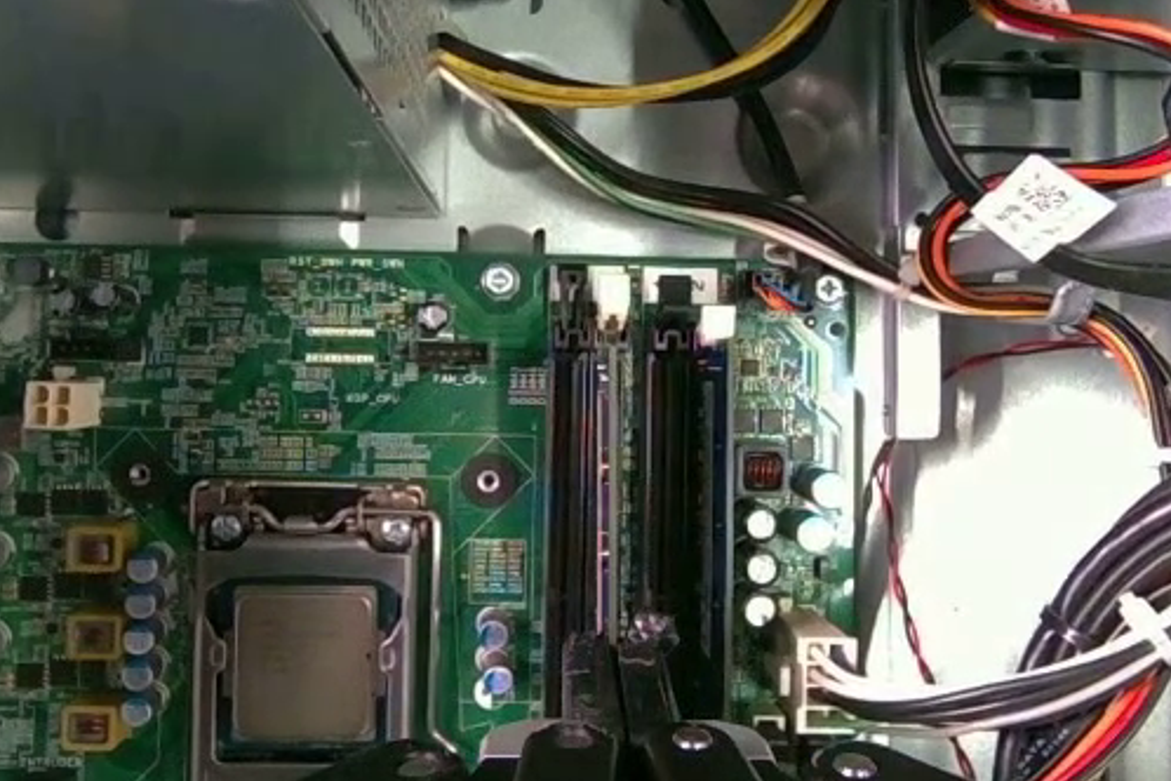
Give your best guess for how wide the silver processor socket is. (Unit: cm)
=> around 3.2 cm
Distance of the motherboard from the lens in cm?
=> around 20.4 cm
